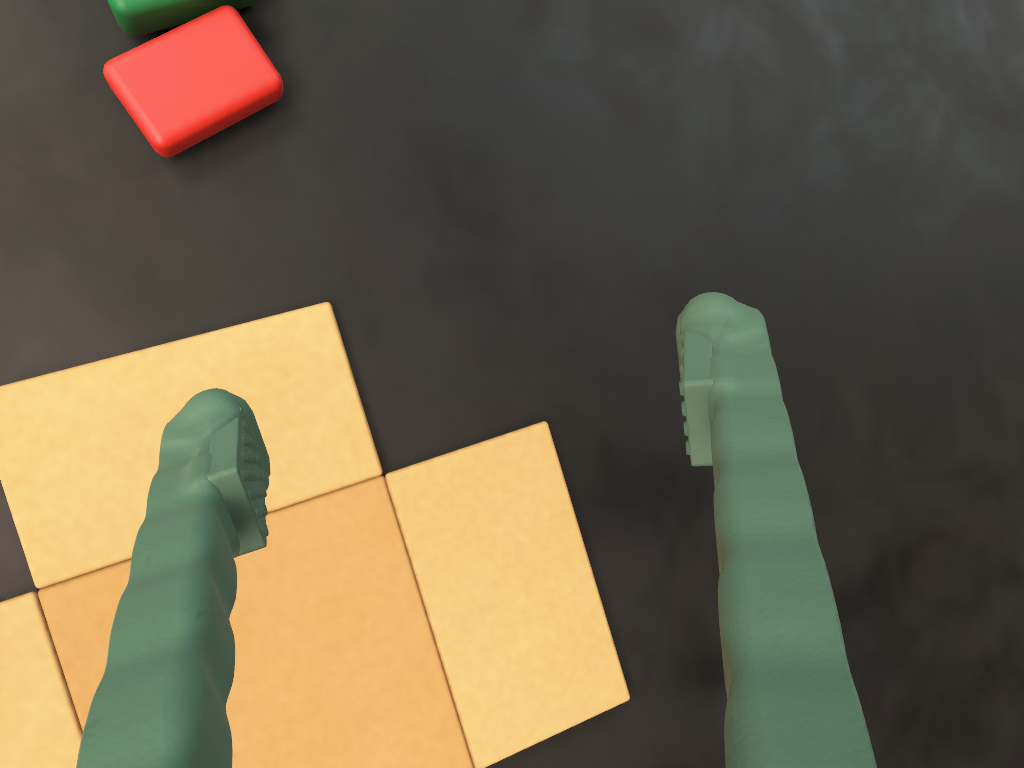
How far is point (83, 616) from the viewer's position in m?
0.290

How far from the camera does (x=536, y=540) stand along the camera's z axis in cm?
34.4

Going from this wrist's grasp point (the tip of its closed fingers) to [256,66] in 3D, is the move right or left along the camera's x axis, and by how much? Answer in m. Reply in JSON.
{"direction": "left", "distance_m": 0.095}

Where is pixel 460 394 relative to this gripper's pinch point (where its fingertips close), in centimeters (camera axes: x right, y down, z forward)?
(-1.4, 0.4, 16.8)

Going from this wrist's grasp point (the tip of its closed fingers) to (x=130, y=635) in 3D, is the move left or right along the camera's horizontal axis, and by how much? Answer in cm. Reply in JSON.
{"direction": "left", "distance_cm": 4.0}

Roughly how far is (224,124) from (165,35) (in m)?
0.039

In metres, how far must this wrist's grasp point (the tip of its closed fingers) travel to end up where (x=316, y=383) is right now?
0.164

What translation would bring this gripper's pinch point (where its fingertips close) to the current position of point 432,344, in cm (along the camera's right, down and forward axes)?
(-2.6, -1.9, 16.6)

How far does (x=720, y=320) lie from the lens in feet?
0.502

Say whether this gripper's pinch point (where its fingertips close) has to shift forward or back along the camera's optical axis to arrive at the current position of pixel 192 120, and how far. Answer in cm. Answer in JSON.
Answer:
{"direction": "forward", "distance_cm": 12.5}

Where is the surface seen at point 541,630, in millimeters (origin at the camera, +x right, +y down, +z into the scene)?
(14, 114, 342)

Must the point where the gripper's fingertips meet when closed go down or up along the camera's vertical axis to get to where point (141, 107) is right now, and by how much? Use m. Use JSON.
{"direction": "up", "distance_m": 0.110}

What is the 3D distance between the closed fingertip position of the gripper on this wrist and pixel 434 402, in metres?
0.167

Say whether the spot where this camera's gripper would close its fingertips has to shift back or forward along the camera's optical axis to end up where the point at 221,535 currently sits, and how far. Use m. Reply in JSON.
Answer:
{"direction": "back", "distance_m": 0.048}

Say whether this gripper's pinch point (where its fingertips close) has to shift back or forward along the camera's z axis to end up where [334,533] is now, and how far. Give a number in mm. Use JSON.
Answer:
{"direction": "forward", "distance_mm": 145}

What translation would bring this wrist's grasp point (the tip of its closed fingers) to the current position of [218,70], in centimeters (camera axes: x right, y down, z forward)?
(-10.9, -12.9, 12.8)

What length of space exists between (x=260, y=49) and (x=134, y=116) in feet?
0.189

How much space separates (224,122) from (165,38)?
0.037m

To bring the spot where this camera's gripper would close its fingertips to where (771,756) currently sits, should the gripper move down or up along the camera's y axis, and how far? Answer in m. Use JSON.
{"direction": "down", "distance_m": 0.031}

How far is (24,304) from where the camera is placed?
0.963 feet
